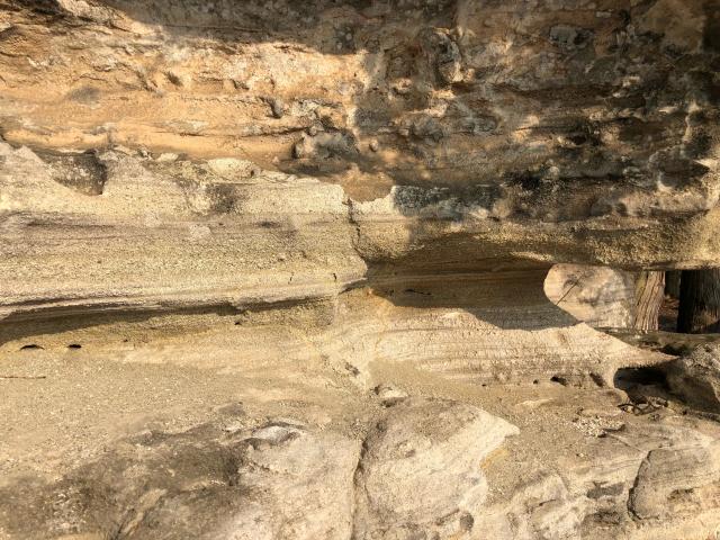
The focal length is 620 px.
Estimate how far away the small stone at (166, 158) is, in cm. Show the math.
Endpoints: (157, 157), (178, 157)
Actual size ≈ 9.6 cm
Apparent size = 178 - 157 = 21 px
Depth = focal length * actual size / apparent size = 620 * 9.6 / 21 = 283.4 cm
